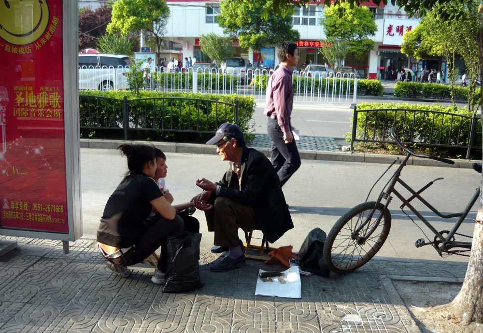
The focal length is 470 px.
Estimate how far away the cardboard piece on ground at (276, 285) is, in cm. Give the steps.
Edge pixels: (256, 283), (301, 283)
True size ≈ 35.6 cm
Apparent size = 301 - 256 = 45 px
Distance from the camera = focal length × true size / apparent size = 470 × 35.6 / 45 = 371.8 cm
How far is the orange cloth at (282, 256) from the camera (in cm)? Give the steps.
Edge pixels: (268, 255), (296, 255)
True size ≈ 25.2 cm
Apparent size = 296 - 268 = 28 px
Distance from the camera = focal length × true size / apparent size = 470 × 25.2 / 28 = 423.0 cm
